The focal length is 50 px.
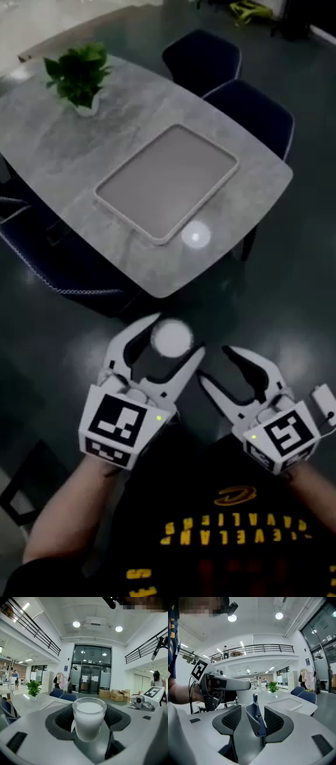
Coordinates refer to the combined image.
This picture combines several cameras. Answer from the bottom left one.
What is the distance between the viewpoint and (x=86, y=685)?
13.416ft

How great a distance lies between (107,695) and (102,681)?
3.898 feet

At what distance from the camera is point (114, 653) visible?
11.395 ft

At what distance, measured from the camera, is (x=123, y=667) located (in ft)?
11.203

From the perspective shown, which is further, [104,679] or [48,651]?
[104,679]

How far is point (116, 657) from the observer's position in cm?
347.1

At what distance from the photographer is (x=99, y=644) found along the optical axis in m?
3.596

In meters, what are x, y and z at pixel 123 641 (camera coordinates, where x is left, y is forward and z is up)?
(-3.368, 2.783, 3.483)

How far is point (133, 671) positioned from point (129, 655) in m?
1.612

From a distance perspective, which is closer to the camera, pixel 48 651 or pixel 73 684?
pixel 48 651

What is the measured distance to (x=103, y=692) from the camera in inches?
132.90

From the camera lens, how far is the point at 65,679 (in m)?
3.892

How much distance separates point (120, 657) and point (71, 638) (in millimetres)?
4637

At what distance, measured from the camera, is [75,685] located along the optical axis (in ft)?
13.701

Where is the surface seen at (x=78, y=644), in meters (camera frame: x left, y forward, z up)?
(0.614, 4.117, 3.477)

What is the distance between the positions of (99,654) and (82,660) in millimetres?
1663
